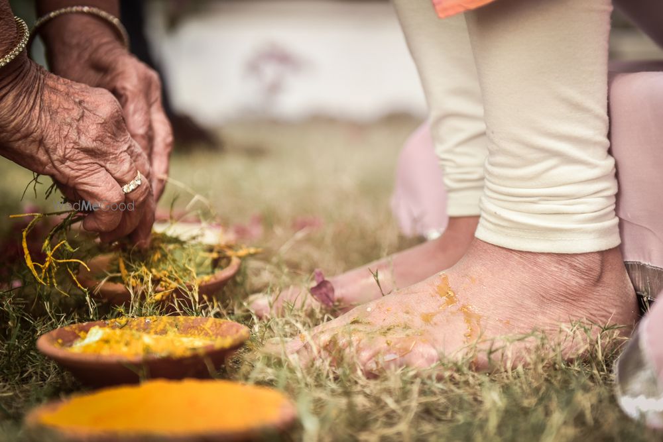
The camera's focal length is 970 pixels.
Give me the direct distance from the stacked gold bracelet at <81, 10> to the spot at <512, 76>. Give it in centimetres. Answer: 34.6 cm
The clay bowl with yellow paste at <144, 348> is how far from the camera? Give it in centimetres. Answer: 54.5 cm
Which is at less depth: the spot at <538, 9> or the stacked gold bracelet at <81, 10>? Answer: The spot at <538, 9>
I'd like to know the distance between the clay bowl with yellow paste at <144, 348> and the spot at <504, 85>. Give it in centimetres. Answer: 27.2 cm
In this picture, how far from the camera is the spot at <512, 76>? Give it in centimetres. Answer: 60.3 cm
